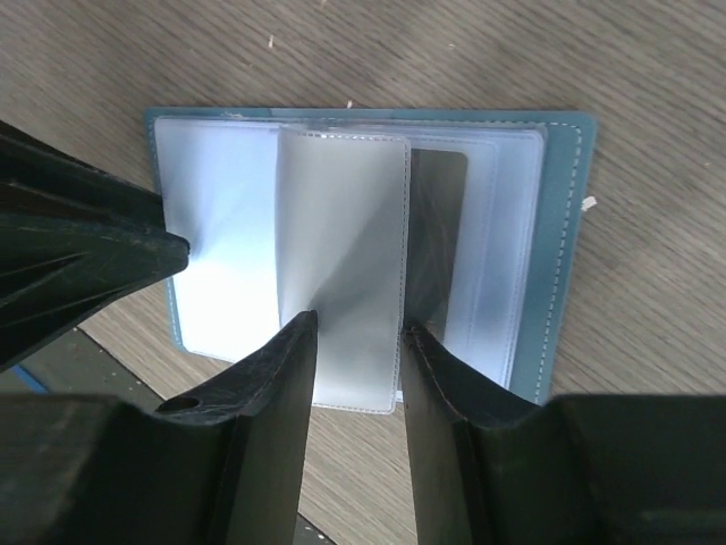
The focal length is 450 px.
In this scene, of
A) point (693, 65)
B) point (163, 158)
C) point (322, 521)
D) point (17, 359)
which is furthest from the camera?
point (322, 521)

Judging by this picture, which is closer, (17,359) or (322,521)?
(17,359)

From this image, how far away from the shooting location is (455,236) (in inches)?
5.46

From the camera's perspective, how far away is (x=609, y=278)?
0.134 meters

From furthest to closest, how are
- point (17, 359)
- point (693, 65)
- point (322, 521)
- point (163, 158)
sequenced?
point (322, 521)
point (163, 158)
point (17, 359)
point (693, 65)

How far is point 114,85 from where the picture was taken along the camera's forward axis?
6.86 inches

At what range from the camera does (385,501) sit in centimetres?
19.4

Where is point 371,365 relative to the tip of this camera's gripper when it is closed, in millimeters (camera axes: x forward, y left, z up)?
(7, -5, -15)

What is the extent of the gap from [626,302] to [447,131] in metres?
0.075

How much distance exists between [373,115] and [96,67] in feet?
0.386

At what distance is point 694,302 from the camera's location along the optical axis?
12.8 cm

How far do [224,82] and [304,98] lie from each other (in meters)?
0.032

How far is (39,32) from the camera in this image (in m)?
0.179

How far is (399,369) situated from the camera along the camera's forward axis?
0.512ft

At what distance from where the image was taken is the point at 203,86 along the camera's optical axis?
0.529ft

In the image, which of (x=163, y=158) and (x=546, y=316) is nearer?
(x=546, y=316)

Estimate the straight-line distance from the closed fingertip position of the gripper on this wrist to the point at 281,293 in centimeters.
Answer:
2.9

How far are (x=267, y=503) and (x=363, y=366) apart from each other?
0.085m

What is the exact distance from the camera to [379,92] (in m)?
0.140

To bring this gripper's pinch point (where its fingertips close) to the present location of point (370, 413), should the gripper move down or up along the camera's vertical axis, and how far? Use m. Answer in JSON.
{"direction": "down", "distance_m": 0.040}

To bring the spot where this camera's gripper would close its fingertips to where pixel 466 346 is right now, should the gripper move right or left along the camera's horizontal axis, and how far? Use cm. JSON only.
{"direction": "right", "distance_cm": 3.7}

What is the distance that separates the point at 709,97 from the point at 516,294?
0.072m

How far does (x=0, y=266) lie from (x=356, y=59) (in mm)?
118

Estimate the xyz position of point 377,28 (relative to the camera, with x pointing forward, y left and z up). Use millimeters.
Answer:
(135, -4, 74)

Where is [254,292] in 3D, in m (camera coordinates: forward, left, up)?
(0.174, 0.043, -0.008)

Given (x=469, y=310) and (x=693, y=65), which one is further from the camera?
(x=469, y=310)

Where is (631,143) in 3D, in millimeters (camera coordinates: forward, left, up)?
(121, -74, 35)
